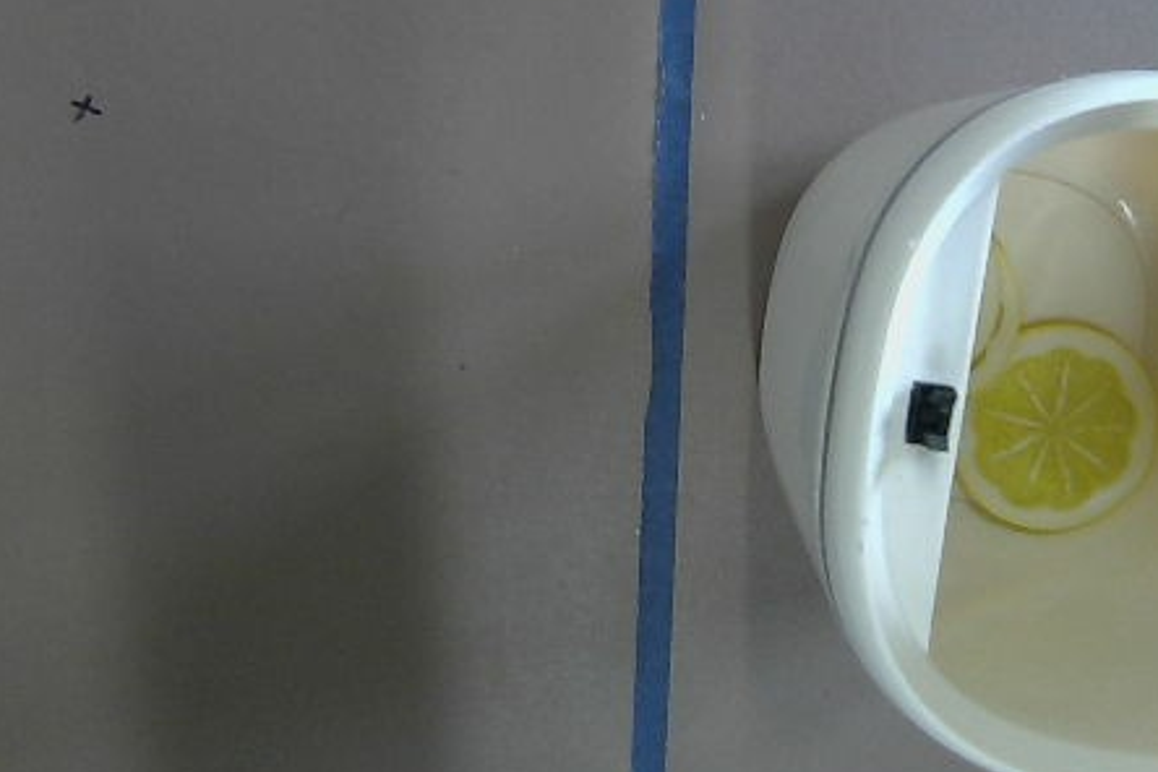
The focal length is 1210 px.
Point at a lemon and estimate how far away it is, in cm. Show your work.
Position in the image: (1057, 429)
Edge pixels: (1044, 532), (1076, 325)
Size in the image = √((1076 − 1044)² + (532 − 325)²) = 209 px
Real size ≈ 6.0 cm
Depth = focal length × real size ÷ size in the image = 1210 × 6.0 ÷ 209 = 34.7 cm
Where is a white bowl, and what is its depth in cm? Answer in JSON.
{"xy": [846, 382], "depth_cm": 21.9}
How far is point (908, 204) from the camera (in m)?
0.216
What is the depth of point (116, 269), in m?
0.345
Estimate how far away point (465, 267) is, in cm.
34.7
